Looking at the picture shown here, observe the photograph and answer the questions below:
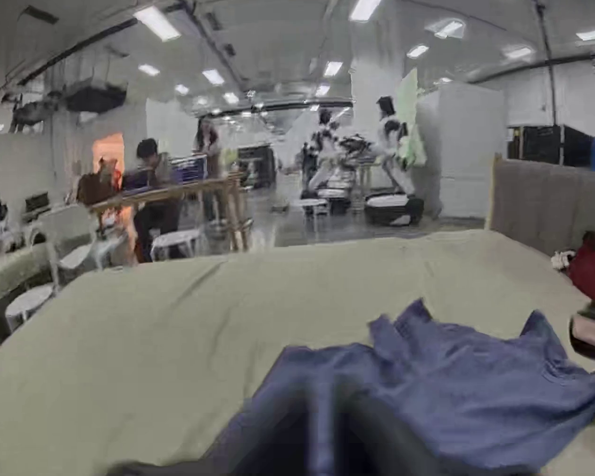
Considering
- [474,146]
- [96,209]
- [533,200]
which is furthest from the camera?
[474,146]

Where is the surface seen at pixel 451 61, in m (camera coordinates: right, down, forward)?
(4.062, -4.990, 5.568)

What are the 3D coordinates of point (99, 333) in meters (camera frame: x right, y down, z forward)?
(-0.528, 0.235, 0.555)

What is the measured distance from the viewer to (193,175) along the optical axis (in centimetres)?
198.8

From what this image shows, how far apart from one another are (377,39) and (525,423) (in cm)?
677.9

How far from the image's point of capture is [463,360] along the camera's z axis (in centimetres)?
34.8

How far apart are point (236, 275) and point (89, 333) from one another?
48.2 cm

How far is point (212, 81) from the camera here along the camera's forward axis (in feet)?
22.090

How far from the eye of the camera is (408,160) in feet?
10.589

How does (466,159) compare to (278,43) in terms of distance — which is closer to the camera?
(466,159)

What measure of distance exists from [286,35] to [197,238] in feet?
21.664

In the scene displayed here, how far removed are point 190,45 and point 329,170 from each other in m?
5.170

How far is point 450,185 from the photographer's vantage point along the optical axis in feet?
9.524

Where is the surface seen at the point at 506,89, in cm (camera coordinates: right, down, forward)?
(567.2, -438.3, 527.6)

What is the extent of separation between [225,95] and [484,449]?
8.776 meters

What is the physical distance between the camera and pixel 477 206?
9.554 feet

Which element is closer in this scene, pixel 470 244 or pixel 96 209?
pixel 470 244

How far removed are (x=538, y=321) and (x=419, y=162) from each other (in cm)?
341.3

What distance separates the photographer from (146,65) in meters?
5.614

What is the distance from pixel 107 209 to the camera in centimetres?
180.9

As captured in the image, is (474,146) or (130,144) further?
(130,144)

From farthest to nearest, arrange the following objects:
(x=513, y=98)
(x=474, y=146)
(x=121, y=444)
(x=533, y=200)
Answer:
(x=513, y=98), (x=474, y=146), (x=533, y=200), (x=121, y=444)

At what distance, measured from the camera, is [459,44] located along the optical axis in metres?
5.278
